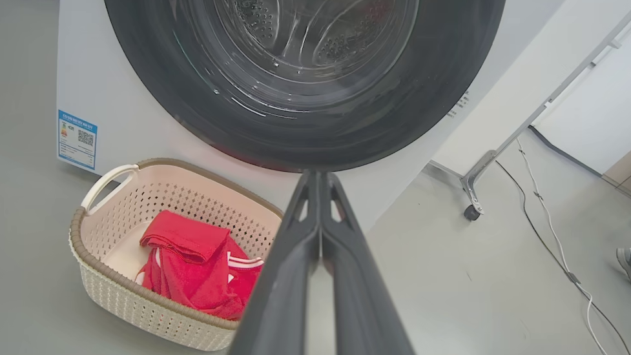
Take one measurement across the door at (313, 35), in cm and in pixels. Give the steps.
Physical size ≈ 45.7 cm
Edges: (116, 35), (494, 35)
Apparent size = 494 − 116 = 378 px
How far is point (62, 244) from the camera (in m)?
0.430
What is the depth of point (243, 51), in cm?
44.7
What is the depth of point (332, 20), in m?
0.429
